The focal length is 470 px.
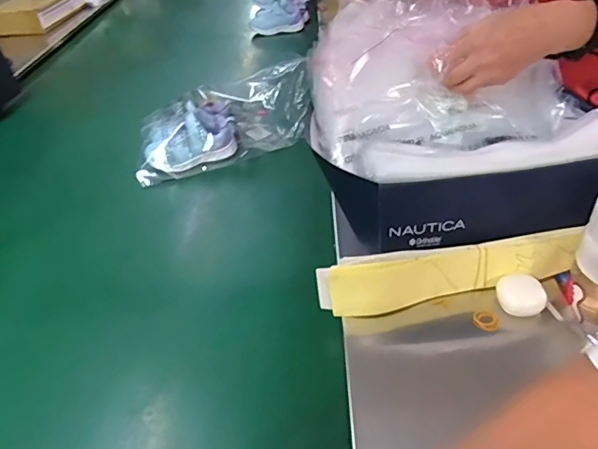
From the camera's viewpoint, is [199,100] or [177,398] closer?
[177,398]

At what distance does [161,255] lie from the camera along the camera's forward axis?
0.71 meters

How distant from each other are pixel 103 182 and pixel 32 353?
0.31 m

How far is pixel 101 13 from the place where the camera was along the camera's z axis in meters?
1.65

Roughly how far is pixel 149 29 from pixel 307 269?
1626 millimetres

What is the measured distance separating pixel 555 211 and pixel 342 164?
25.6 cm

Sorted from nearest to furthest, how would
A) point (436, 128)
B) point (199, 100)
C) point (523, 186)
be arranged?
point (523, 186)
point (436, 128)
point (199, 100)

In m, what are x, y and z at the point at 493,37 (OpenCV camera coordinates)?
(0.226, -0.217, 0.541)

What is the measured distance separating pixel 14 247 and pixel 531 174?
72.7 cm

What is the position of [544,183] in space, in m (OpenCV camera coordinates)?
(0.259, -0.043, 0.492)

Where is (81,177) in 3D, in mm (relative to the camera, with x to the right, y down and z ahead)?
(-387, -83, 828)

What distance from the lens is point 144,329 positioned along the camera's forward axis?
64.3 centimetres

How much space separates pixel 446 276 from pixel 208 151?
45.6cm

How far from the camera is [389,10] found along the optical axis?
60.7cm

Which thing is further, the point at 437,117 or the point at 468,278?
the point at 437,117

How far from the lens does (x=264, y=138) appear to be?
0.88 m

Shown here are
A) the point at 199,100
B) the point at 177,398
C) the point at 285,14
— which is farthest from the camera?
the point at 285,14

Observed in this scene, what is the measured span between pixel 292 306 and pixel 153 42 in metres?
1.63

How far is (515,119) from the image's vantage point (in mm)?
616

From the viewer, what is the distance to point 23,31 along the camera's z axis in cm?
130.0

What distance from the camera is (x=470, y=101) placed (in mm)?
627

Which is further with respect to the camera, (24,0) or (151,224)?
(24,0)

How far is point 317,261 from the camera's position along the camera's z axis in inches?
23.68
